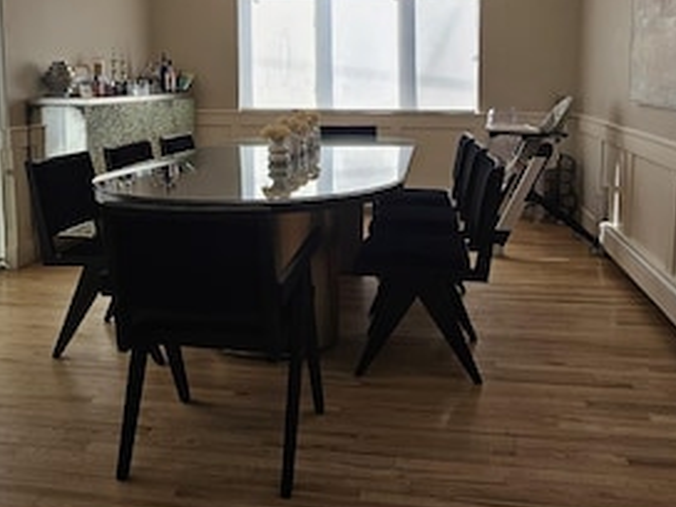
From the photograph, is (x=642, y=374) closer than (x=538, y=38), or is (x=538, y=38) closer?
(x=642, y=374)

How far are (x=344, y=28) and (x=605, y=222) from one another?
277 cm

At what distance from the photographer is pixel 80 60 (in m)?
4.81

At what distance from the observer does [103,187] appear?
7.86ft

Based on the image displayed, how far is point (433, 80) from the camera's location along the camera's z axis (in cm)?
581

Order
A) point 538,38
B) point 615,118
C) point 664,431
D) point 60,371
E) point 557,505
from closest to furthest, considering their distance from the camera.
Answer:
point 557,505, point 664,431, point 60,371, point 615,118, point 538,38

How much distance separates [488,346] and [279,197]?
1.34 meters

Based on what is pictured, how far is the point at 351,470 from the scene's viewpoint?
2.15 meters

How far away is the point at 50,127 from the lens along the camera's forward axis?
4332 millimetres

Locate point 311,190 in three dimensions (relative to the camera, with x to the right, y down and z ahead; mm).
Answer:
(-88, -228, 2305)

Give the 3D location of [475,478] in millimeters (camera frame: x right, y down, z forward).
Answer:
(395, 621, 2116)

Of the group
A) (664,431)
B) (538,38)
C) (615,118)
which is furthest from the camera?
(538,38)

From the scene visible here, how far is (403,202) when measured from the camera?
137 inches

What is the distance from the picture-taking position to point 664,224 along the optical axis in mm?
3458

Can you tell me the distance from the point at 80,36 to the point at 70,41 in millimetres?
142

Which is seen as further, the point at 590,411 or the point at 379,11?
the point at 379,11

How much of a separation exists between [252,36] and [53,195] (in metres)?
3.55

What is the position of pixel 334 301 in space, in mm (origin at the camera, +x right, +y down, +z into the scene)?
(-18, 182, 3061)

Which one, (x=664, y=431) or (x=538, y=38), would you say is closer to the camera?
(x=664, y=431)

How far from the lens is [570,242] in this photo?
4.85m

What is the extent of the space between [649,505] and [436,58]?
174 inches

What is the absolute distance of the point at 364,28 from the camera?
19.1 ft

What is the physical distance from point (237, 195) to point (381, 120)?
3912mm
